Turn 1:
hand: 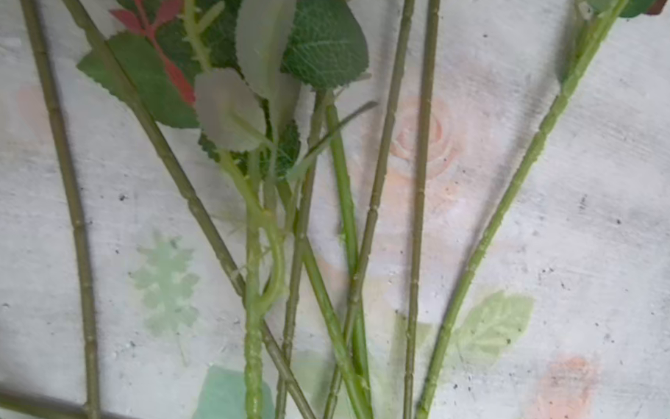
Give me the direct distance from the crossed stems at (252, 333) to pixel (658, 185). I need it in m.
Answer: Just about 0.231 metres.
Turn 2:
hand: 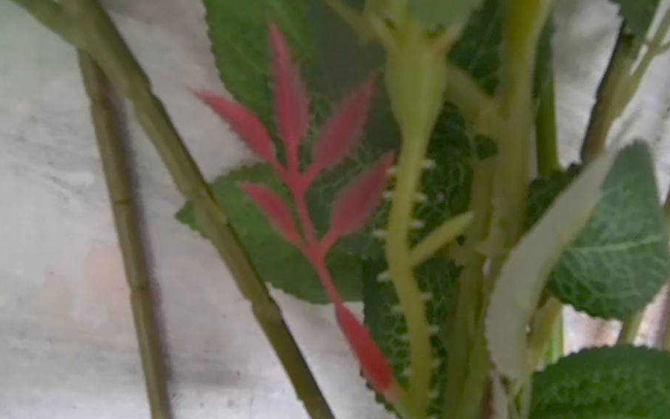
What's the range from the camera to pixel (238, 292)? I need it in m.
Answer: 0.111 metres, roughly.
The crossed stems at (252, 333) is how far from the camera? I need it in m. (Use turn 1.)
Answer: Maybe 0.172 metres.
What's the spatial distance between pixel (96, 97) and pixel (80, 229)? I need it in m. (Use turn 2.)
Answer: Close to 0.025 metres.
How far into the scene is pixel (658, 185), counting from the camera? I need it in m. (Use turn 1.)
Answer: It's 0.257 metres away.
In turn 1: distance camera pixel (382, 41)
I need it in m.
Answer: The depth is 0.203 metres.
